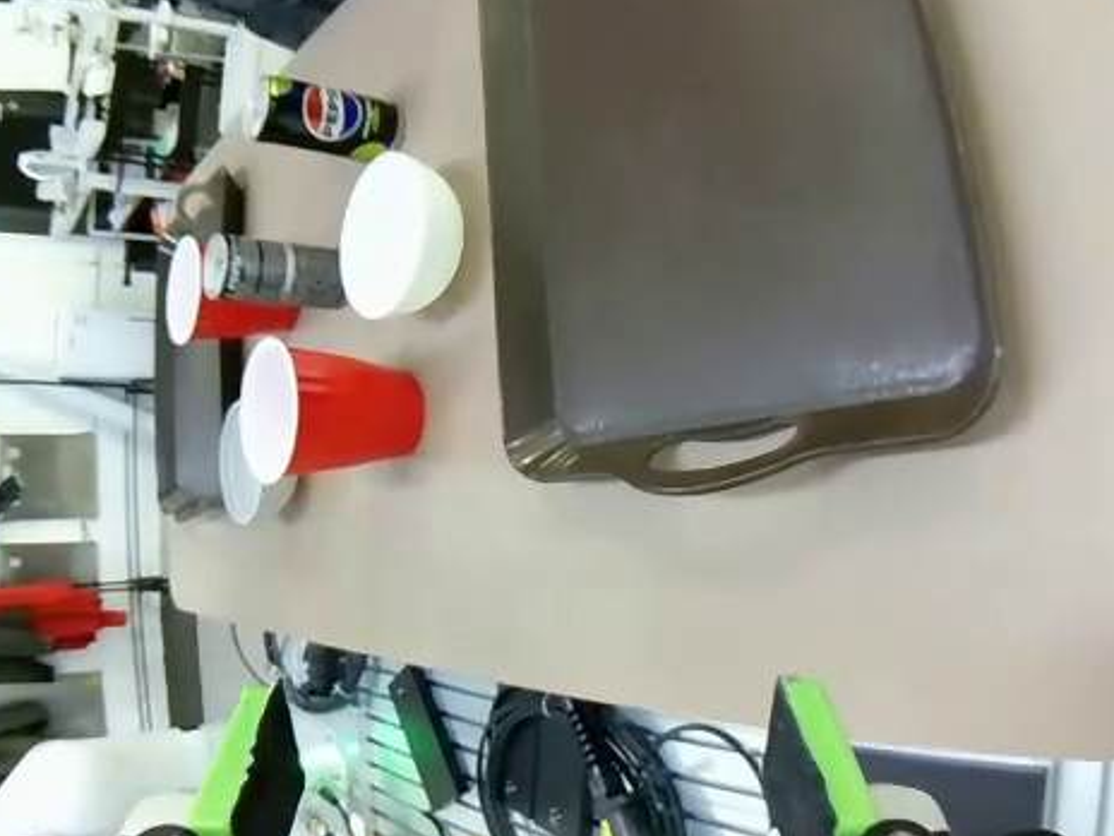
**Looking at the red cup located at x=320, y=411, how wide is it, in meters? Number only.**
0.077

